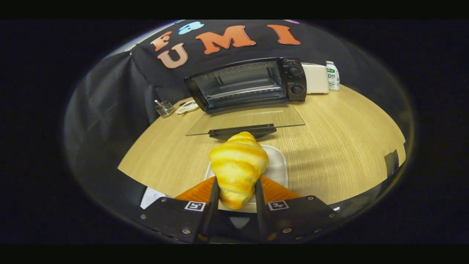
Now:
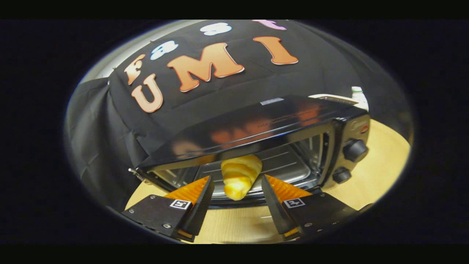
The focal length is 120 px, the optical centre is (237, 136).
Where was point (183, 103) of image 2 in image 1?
[204, 61]
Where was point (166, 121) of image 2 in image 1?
[186, 75]
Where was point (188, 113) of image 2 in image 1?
[206, 69]
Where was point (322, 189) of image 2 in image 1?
[287, 103]
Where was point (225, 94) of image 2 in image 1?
[238, 58]
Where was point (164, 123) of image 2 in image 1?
[184, 77]
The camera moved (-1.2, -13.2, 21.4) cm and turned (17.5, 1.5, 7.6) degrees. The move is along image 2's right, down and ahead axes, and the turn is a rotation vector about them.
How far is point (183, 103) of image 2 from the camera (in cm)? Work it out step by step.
Same point in image 1: (204, 61)
Lens distortion: too large to triangulate
Depth by eye ≈ 68.0 cm
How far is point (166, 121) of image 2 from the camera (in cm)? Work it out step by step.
Same point in image 1: (186, 75)
Lens distortion: too large to triangulate
Depth by eye ≈ 75.9 cm
